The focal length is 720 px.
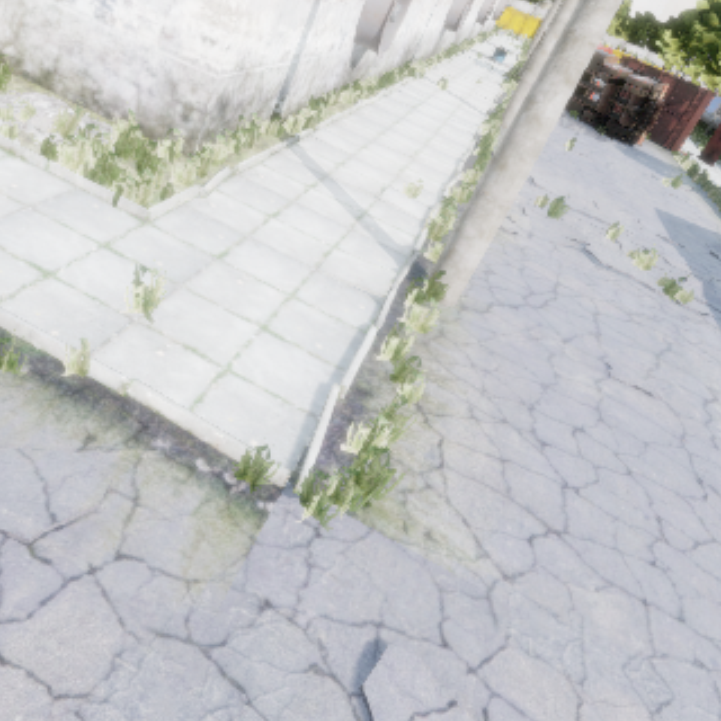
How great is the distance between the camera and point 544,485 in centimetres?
742

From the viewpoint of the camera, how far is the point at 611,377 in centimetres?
1032

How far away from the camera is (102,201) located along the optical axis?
8.42m

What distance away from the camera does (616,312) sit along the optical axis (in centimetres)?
1285

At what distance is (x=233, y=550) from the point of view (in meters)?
5.00

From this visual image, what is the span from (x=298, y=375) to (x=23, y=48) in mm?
7840

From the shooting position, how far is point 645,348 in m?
11.9

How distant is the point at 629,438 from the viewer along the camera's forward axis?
9060 millimetres

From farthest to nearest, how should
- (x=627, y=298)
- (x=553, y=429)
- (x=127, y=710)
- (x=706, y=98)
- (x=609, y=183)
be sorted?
(x=706, y=98), (x=609, y=183), (x=627, y=298), (x=553, y=429), (x=127, y=710)

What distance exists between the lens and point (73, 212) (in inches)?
310

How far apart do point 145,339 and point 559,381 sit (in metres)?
5.40

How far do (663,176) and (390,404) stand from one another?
26027 millimetres

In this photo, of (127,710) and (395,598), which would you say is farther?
(395,598)

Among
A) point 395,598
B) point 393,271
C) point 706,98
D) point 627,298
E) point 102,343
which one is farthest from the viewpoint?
point 706,98

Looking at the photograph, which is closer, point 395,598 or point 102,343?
point 395,598

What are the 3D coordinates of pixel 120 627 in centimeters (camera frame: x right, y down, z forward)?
(-141, 155, 416)

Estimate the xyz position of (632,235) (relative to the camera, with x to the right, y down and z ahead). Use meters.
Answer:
(6.23, -3.03, 18.02)

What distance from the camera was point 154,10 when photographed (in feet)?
32.6

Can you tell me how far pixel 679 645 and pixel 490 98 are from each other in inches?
1073

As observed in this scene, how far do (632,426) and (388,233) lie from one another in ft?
15.0

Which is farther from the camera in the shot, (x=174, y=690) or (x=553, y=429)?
(x=553, y=429)

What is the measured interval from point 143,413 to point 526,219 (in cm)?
1142

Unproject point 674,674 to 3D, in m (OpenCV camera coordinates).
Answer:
(2.27, 2.31, 6.03)
